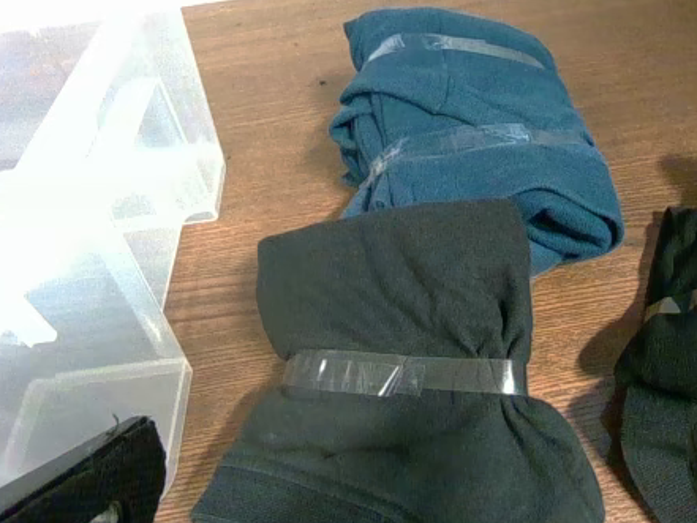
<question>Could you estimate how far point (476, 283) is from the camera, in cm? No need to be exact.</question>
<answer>Its depth is about 19 centimetres.</answer>
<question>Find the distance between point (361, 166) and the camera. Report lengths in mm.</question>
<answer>The depth is 285 millimetres.</answer>
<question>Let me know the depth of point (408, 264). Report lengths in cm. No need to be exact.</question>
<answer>Approximately 21 centimetres.</answer>
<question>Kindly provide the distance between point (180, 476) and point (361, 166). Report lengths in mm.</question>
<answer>~174 millimetres</answer>
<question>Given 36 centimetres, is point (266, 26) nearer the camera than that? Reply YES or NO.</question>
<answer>NO</answer>
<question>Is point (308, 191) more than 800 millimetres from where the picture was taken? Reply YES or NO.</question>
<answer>NO</answer>
